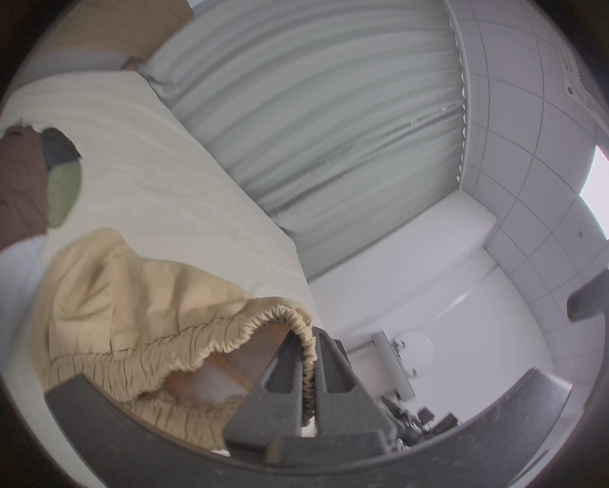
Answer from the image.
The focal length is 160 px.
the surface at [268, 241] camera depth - 1.1 m
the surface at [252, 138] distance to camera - 1.0 m
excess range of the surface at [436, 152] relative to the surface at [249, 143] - 0.4 m
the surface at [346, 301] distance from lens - 2.0 m
